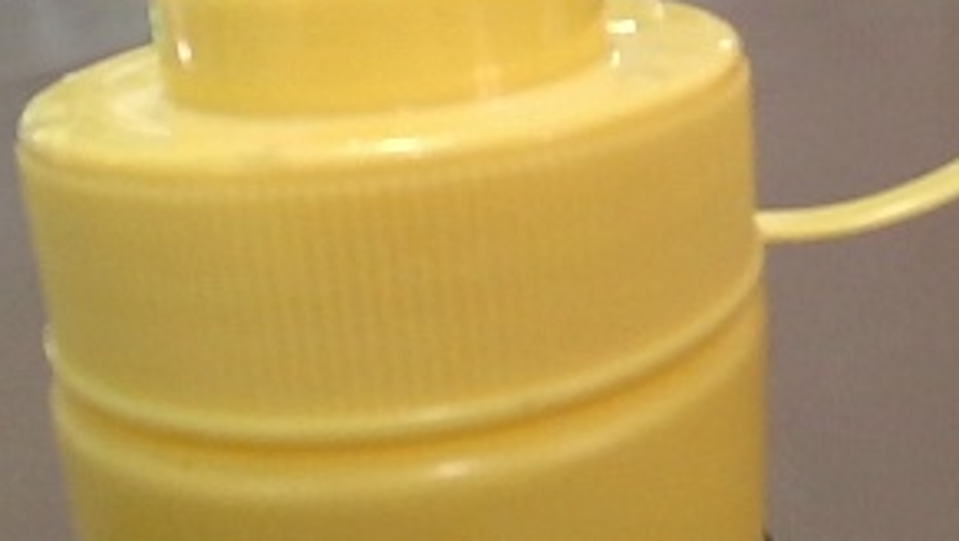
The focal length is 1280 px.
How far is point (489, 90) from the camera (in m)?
0.096
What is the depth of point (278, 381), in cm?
9.2
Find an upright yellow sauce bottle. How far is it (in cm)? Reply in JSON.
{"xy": [403, 381], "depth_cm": 9.2}
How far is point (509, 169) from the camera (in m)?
0.090
